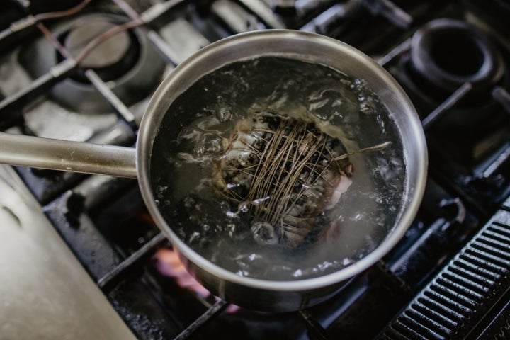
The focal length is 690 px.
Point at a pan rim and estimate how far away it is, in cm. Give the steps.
Pixel: (268, 284)
Endpoints: (141, 125), (417, 205)
Size in the image = √((417 - 141)² + (205 - 125)²) = 287 px
Real size ≈ 18.8 cm
Depth = focal length × real size / size in the image = 690 × 18.8 / 287 = 45.2 cm
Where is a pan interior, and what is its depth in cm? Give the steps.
Pixel: (237, 219)
Endpoints: (152, 154), (405, 183)
Size in the image = √((405 - 152)² + (183 - 154)²) = 255 px
Real size ≈ 19.1 cm
Depth = focal length × real size / size in the image = 690 × 19.1 / 255 = 51.7 cm
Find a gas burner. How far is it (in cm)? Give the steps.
Pixel: (104, 59)
Endpoints: (19, 57), (163, 67)
Size in the image = √((163 - 19)² + (67 - 57)²) = 144 px
Real size ≈ 12.7 cm
Depth = focal length × real size / size in the image = 690 × 12.7 / 144 = 60.9 cm
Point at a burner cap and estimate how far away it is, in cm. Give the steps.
Pixel: (455, 55)
Endpoints: (411, 41), (503, 71)
Size in the image = √((503 - 411)² + (71 - 41)²) = 97 px
Real size ≈ 8.7 cm
Depth = focal length × real size / size in the image = 690 × 8.7 / 97 = 61.9 cm
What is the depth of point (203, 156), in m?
0.527
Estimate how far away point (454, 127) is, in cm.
61.6
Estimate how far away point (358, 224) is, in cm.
50.6
